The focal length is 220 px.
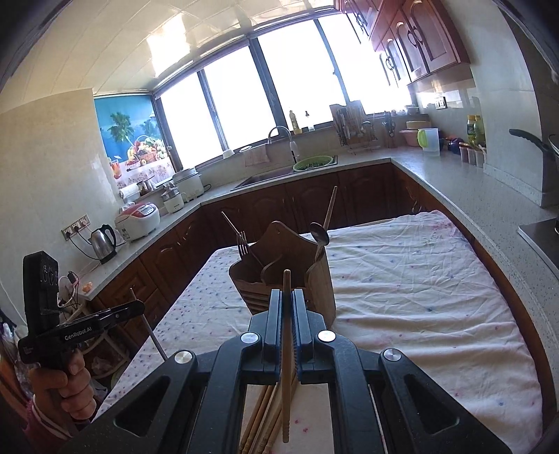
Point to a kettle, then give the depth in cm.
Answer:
(103, 243), 106.1 cm

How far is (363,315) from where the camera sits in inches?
13.35

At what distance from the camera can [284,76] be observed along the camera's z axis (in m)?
1.623

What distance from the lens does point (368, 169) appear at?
121.6 cm

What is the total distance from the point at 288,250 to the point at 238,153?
1865 mm

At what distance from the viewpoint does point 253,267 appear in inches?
14.87

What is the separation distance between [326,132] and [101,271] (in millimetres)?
1952

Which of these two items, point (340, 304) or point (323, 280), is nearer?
point (323, 280)

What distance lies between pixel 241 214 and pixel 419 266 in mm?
1368

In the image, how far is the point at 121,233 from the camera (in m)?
1.201

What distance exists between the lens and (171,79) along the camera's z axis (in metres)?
1.721

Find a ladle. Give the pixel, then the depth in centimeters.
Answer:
[320, 234], 27.5 centimeters

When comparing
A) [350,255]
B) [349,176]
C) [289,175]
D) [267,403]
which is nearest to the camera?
[267,403]

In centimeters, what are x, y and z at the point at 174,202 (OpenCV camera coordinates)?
(-90.8, -30.8, 161.3)

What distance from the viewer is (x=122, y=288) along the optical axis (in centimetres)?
89.4

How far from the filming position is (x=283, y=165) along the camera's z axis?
6.108ft

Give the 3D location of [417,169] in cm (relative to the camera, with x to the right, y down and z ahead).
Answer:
(59.4, -31.1, 78.9)

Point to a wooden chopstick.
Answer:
[287,349]

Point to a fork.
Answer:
(241, 244)

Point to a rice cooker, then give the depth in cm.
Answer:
[138, 224], 115.7 cm

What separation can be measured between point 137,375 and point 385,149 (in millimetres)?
1814

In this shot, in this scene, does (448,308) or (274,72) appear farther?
(274,72)
